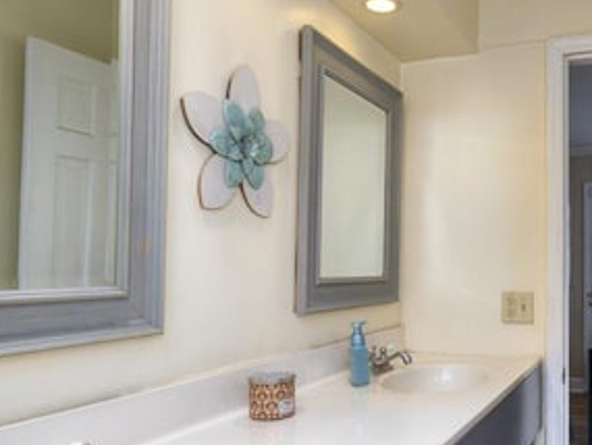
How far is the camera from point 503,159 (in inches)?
77.3

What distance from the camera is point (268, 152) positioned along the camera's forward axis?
56.6 inches

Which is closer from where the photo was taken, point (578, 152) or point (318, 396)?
point (318, 396)

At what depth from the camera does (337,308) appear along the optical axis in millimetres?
1701

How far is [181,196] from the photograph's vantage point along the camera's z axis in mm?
1258

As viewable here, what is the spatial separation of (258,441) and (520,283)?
1211 mm

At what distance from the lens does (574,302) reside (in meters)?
5.14

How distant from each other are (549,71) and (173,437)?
164 cm

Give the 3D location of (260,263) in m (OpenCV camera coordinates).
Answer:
(-0.07, 0.10, 1.45)

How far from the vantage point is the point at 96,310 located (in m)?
1.07

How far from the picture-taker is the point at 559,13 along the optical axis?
1.91m

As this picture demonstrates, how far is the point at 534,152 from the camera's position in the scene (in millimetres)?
1899

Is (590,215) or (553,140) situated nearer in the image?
(553,140)

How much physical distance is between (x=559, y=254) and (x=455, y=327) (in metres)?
0.46

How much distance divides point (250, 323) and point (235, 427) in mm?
294

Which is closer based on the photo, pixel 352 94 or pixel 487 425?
pixel 487 425

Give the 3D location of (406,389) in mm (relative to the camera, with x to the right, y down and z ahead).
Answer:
(337, 510, 1665)

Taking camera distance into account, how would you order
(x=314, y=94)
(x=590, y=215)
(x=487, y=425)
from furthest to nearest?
(x=590, y=215) > (x=314, y=94) > (x=487, y=425)

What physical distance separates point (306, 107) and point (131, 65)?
0.54 m

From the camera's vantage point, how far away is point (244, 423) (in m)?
1.19

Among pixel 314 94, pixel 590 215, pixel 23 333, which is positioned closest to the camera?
pixel 23 333

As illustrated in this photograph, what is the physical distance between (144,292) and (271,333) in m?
0.41

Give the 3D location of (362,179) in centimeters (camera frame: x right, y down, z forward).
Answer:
(23, -13, 189)
